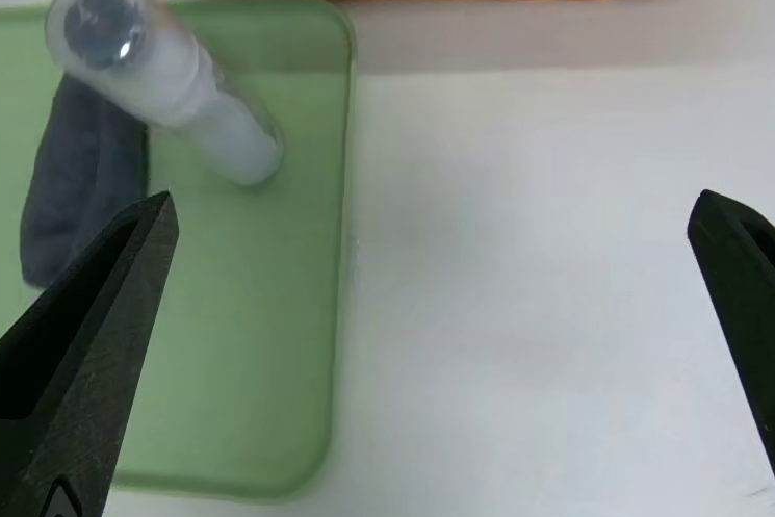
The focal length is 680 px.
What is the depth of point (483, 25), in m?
0.368
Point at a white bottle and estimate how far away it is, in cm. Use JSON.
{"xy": [120, 42], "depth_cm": 22.5}
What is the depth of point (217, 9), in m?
0.391
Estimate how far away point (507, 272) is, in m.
0.342
